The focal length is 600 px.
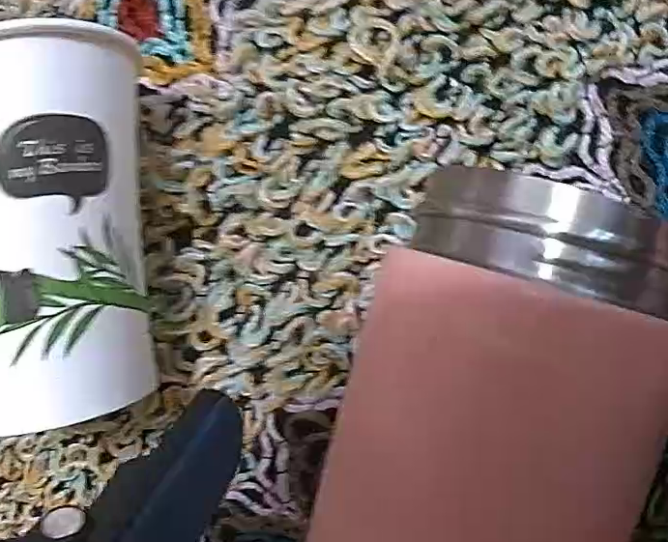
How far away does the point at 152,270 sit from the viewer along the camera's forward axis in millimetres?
163

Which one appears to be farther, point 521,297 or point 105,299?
point 105,299

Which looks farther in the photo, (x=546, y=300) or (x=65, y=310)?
(x=65, y=310)

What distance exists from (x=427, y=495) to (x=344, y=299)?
0.071m

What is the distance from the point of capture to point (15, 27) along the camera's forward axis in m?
0.105

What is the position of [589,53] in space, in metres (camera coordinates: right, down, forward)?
(0.065, -0.057, 0.136)

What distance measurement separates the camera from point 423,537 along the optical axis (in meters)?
0.088

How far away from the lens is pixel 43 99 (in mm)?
112

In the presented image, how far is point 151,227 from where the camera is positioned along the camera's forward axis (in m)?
0.164

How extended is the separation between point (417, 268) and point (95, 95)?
0.082 m

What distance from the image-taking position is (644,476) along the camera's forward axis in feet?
0.294

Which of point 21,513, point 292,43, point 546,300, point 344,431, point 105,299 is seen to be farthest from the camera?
point 21,513

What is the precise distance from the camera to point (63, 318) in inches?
4.59

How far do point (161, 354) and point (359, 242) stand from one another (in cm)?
6.4

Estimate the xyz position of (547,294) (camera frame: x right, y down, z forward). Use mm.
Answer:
(31, 4, 83)

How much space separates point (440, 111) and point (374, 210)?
3.0cm

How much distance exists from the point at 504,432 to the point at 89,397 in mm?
86

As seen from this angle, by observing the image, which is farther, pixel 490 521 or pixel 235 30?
pixel 235 30

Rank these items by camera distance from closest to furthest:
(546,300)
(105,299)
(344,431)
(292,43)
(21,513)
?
(546,300) < (344,431) < (105,299) < (292,43) < (21,513)

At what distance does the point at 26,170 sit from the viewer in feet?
0.365

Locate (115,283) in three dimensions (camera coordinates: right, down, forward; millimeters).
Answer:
(-49, 3, 127)

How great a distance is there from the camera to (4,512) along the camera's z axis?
18.2cm

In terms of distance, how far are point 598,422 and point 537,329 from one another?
0.060 feet
